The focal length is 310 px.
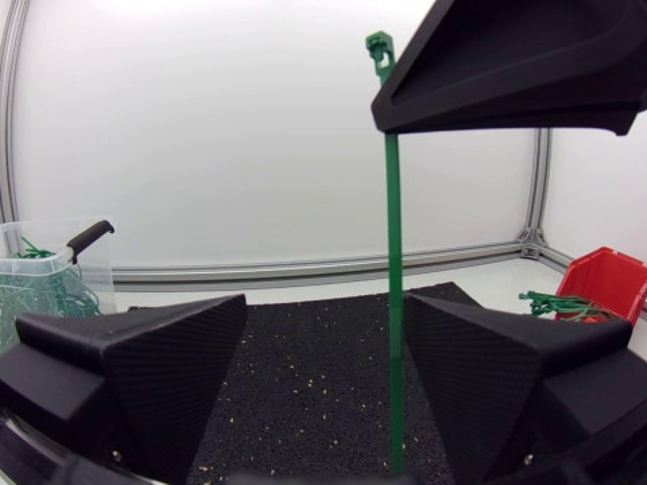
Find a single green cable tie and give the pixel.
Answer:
[392, 271]

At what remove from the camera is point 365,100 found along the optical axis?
1.813 feet

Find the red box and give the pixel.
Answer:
(608, 282)

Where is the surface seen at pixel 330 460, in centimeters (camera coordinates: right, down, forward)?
(0.7, 20.0, 22.8)

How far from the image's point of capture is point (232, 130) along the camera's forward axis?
20.39 inches

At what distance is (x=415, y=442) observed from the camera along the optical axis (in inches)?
9.53

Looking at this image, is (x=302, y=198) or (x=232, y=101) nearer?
(x=232, y=101)

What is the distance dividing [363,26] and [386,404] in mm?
642

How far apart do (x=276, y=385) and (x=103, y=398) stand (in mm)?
313

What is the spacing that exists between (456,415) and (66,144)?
0.71m

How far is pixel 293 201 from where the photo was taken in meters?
0.59

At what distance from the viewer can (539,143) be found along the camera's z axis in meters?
0.65

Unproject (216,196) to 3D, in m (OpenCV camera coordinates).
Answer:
(-0.204, -0.086, 0.551)

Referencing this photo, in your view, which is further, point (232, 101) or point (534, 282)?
point (534, 282)

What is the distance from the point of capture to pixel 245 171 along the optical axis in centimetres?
54.9

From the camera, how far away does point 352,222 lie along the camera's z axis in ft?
2.06

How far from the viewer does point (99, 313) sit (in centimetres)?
33.9

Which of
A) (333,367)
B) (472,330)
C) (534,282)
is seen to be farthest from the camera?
(534,282)

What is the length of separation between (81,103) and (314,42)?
0.49 meters
